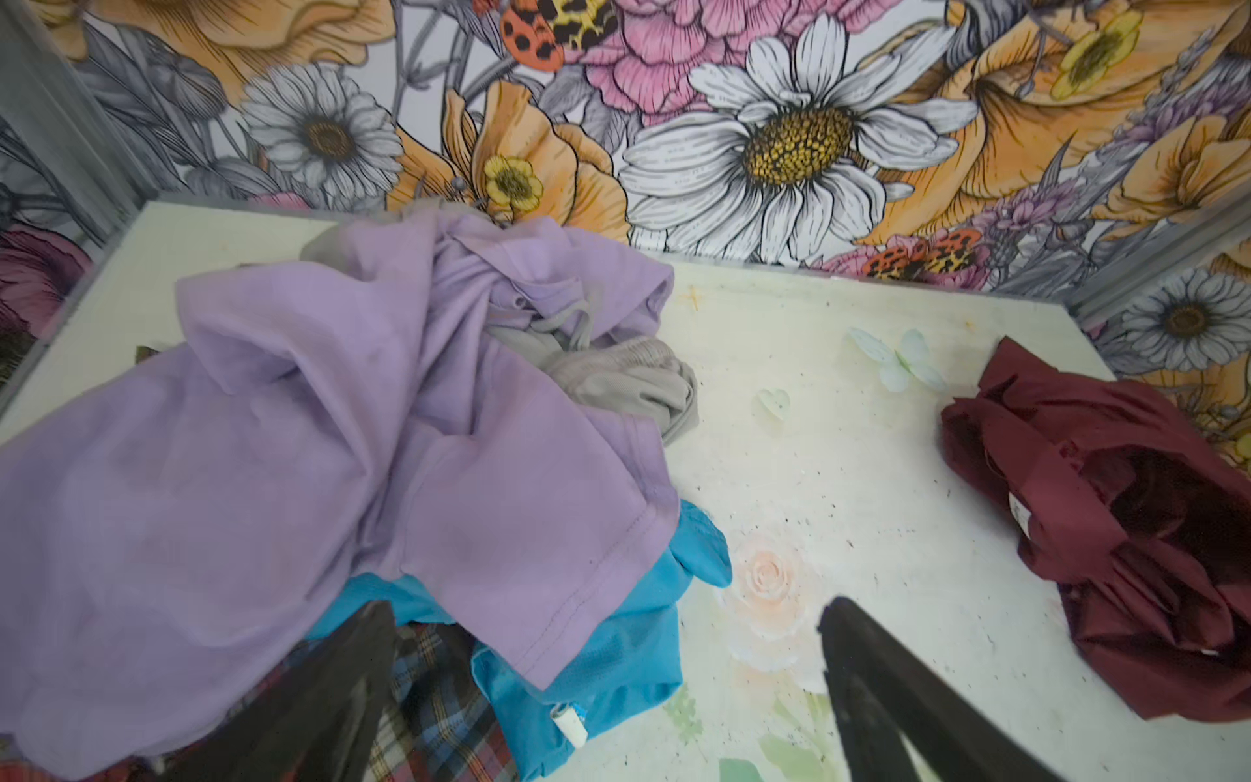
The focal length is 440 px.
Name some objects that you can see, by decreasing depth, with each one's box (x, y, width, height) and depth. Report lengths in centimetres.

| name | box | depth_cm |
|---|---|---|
| gray cloth | [300, 199, 398, 245] | 30.5 |
| plaid cloth | [0, 624, 518, 158] | 24.6 |
| bright blue cloth | [309, 501, 423, 281] | 21.9 |
| lavender cloth | [0, 209, 679, 569] | 19.5 |

